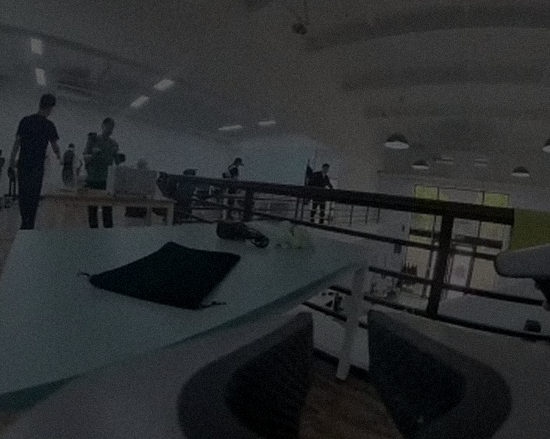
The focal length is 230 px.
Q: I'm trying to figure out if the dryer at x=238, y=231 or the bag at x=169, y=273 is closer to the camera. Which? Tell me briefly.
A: The bag is closest.
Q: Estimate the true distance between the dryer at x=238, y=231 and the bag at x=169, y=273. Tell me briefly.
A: Around 44 centimeters.
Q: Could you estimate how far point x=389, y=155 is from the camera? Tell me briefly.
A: Around 575 centimeters.
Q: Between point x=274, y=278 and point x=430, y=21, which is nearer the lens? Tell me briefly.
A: I'd say point x=274, y=278.
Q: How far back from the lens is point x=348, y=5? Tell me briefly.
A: About 245 centimeters from the camera.
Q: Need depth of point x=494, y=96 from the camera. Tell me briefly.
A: About 306 centimeters from the camera.
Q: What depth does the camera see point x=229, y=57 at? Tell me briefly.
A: Looks like 288 centimeters.
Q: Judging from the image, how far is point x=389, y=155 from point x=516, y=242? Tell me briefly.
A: It's about 581 centimeters.
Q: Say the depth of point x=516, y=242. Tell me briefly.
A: 67 centimeters or so.
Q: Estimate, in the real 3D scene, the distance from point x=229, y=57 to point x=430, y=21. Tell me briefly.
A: Looks like 293 centimeters.
